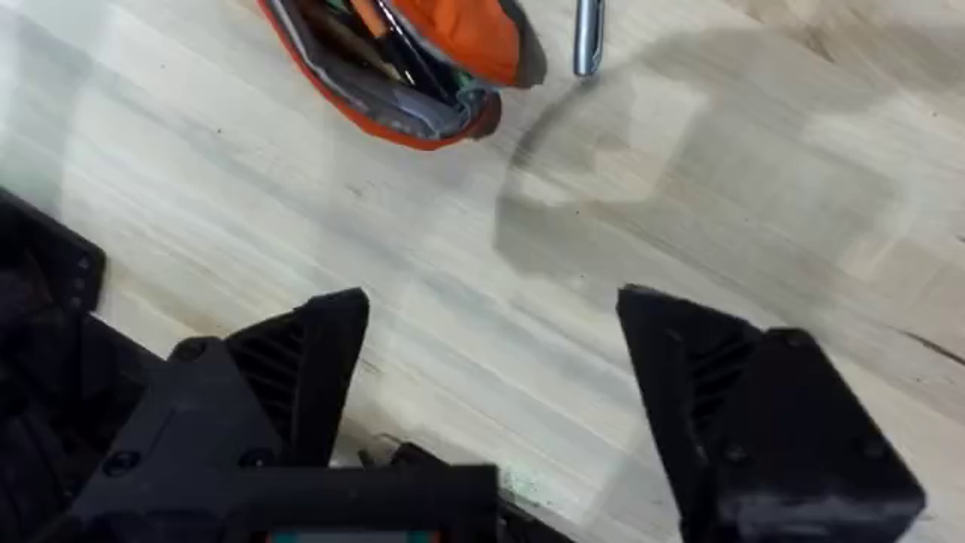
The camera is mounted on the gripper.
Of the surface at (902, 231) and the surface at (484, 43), the surface at (484, 43) is higher.
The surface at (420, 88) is 3.4 cm above the tabletop.
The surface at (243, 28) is 0.0 cm above the tabletop.
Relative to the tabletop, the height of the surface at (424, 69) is 3.5 cm.
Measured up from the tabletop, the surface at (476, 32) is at 6.7 cm.
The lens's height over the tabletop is 35.1 cm.
